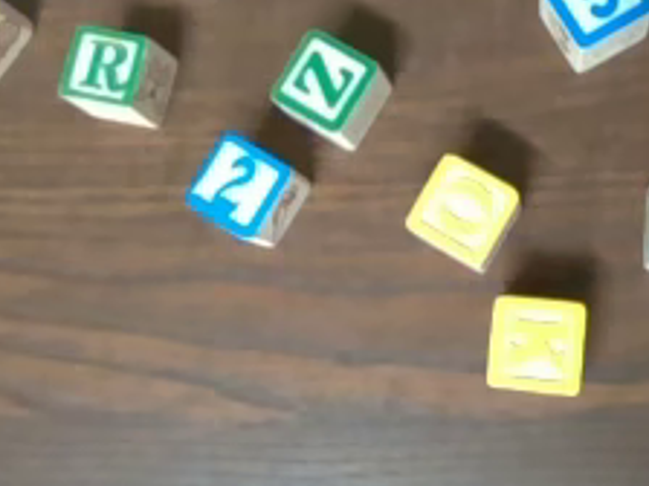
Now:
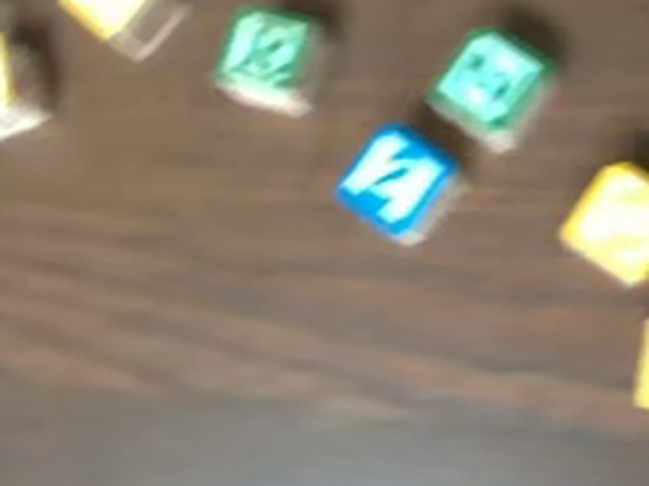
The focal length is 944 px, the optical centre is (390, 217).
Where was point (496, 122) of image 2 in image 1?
[337, 122]
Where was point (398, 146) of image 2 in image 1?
[239, 152]
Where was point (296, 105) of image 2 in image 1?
[143, 118]
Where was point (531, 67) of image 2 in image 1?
[362, 68]
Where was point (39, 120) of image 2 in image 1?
out of view
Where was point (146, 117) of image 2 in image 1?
out of view
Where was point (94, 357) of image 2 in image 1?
out of view
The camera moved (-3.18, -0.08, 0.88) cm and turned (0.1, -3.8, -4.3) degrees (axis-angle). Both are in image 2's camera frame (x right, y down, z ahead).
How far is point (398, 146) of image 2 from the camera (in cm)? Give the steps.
Same point in image 1: (239, 152)
Lens distortion: small
With the camera's turn undone = (239, 152) rotated by (-0.1, 3.8, 4.3) degrees = (308, 145)
Shift in x = 308 - 398 = -90 px
Pixels from centre = 308 - 390 = -82 px
Depth = (focal length * move right - pixels from centre * move ahead) / shift = (944 * (-3.18) - (-82) * 0.88) / (-90) = (-3001.92 - (-72.16)) / (-90) = -2929.76 / (-90) = 32.6 cm
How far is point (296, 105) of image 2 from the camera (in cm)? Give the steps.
Same point in image 1: (143, 118)
Lens distortion: small
With the camera's turn undone = (143, 118) rotated by (-0.1, 3.8, 4.3) degrees = (217, 105)
Shift in x = 217 - 296 = -79 px
Pixels from centre = 217 - 390 = -173 px
Depth = (focal length * move right - pixels from centre * move ahead) / shift = (944 * (-3.18) - (-173) * 0.88) / (-79) = (-3001.92 - (-152.24)) / (-79) = -2849.68 / (-79) = 36.1 cm
